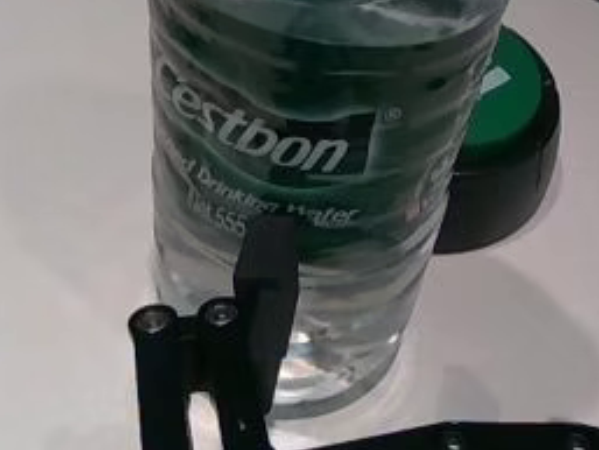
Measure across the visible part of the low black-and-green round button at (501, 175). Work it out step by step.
True size ≈ 6.3 cm
Edge pixels: (479, 246), (539, 57)
Size in the image = sqrt((539 - 479)^2 + (246 - 57)^2) = 198 px
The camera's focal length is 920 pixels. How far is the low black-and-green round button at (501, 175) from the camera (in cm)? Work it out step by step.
Distance = focal length * true size / size in the image = 920 * 6.3 / 198 = 29.3 cm
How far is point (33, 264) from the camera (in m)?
0.250
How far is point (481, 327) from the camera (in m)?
0.264
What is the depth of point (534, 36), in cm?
37.7
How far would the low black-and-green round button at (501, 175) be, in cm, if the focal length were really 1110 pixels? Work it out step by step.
Distance = focal length * true size / size in the image = 1110 * 6.3 / 198 = 35.3 cm
